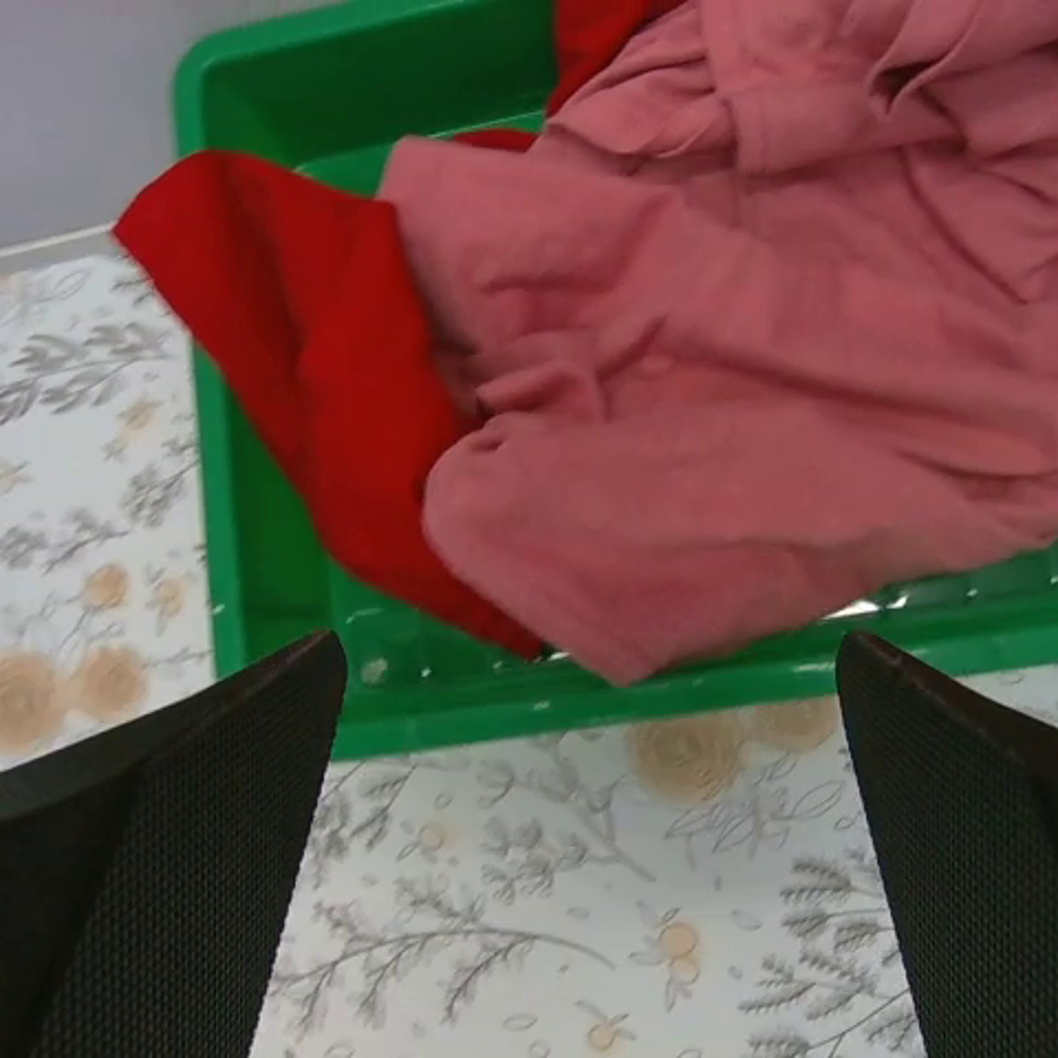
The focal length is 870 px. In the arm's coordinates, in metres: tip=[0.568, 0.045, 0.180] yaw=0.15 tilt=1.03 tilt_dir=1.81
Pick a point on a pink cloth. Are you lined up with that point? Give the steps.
Pink cloth: pixel (856, 296)
Where the gripper would land if it went straight down: (636, 658)
Gap right in the picture ≈ 0.067 m
Gap up in the picture ≈ 0.113 m
Picture right, in the arm's axes = (cos(yaw), sin(yaw)) = (cos(0.15), sin(0.15)) = (0.989, 0.149)
Picture up, in the arm's axes = (-sin(yaw), cos(yaw)) = (-0.149, 0.989)
Move = gap right · picture right + gap up · picture up = 0.067 · (0.989, 0.149) + 0.113 · (-0.149, 0.989) = (0.049, 0.122) m
Goal = tip + move = (0.568, 0.045) + (0.049, 0.122) = (0.617, 0.167) m
Length of the move = √(0.049² + 0.122²) = 0.131 m
Lined up (within 0.02 m)? 0.131 ≥ 0.02, so no
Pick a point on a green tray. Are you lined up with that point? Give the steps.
Green tray: pixel (314, 89)
Where the gripper would land if it went straight down: (636, 658)
Gap right in the picture ≈ -0.117 m
Gap up in the picture ≈ 0.202 m
Picture right, in the arm's axes = (cos(yaw), sin(yaw)) = (cos(0.15), sin(0.15)) = (0.989, 0.149)
Picture up, in the arm's axes = (-sin(yaw), cos(yaw)) = (-0.149, 0.989)
Move = gap right · picture right + gap up · picture up = -0.117 · (0.989, 0.149) + 0.202 · (-0.149, 0.989) = (-0.146, 0.182) m
Goal = tip + move = (0.568, 0.045) + (-0.146, 0.182) = (0.422, 0.227) m
Length of the move = √((-0.146)² + 0.182²) = 0.233 m
Lined up (within 0.02 m)? 0.233 ≥ 0.02, so no
